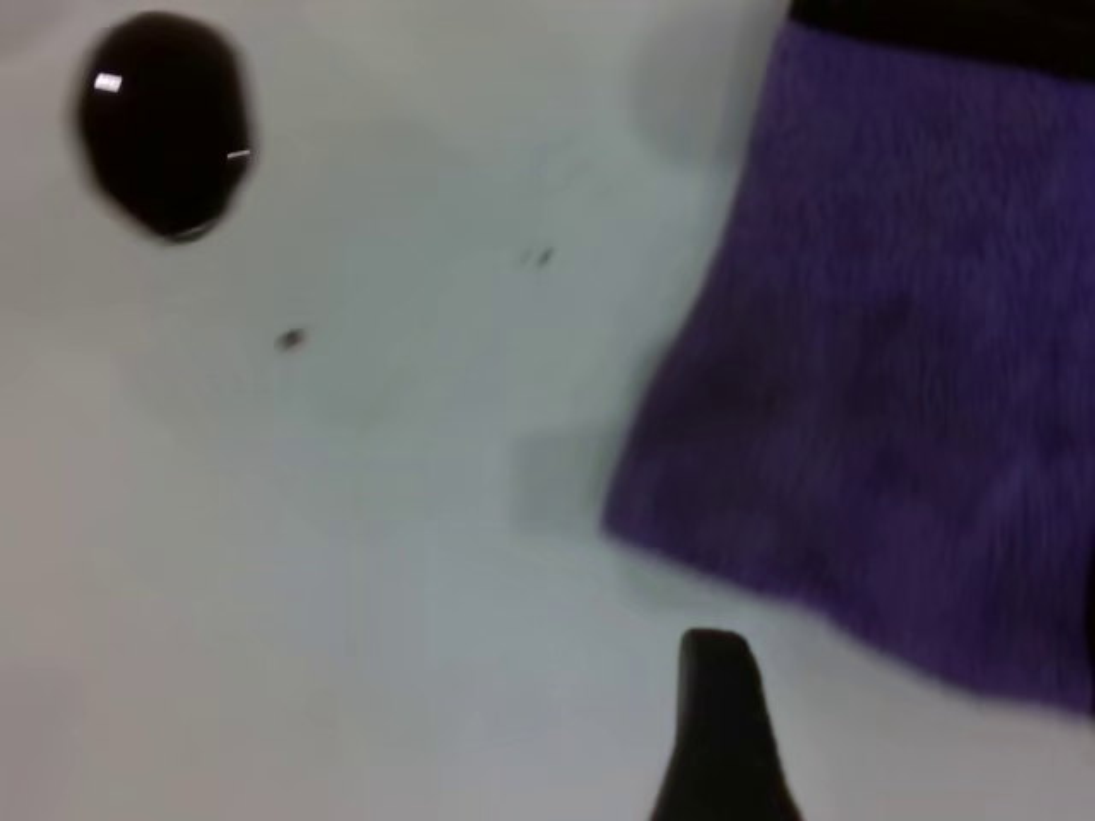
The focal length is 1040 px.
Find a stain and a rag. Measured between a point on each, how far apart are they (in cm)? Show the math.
Stain: at (165, 122), depth ≈ 21.6 cm
Rag: at (888, 341), depth ≈ 19.8 cm
Offset across the image ≈ 15.1 cm
Depth offset = 21.6 − 19.8 = 1.8 cm
Distance = √(offset across the image² + depth offset²) = √(15.1² + 1.8²) = 15.2 cm
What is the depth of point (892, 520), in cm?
20.4
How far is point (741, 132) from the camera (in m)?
0.207
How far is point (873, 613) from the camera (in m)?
0.207
